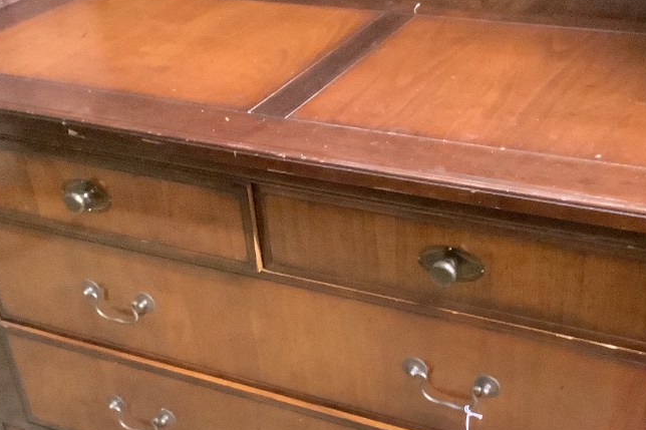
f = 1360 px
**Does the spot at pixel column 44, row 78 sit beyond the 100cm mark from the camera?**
yes

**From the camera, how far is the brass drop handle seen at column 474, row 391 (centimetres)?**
168cm

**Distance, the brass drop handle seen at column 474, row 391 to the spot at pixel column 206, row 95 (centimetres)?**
51cm

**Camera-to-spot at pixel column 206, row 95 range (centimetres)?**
174cm

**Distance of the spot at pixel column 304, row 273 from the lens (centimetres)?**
171cm

